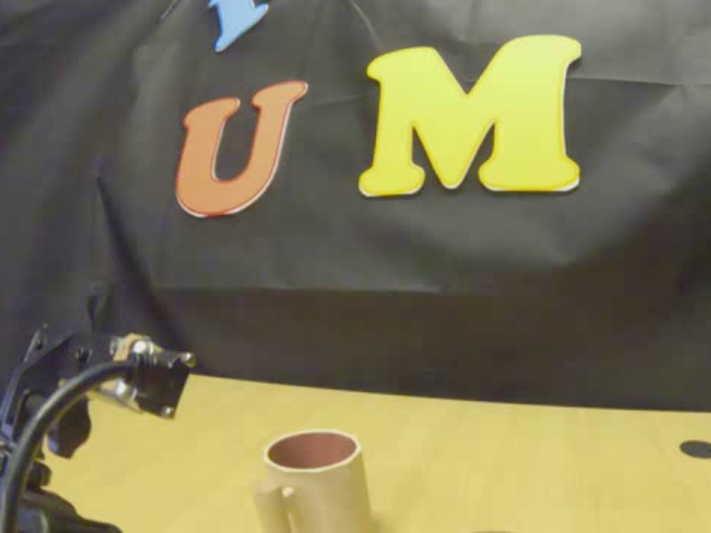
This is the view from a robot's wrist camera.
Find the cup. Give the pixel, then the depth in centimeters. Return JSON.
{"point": [317, 495], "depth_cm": 29}
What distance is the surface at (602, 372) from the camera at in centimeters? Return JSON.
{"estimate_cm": 56}
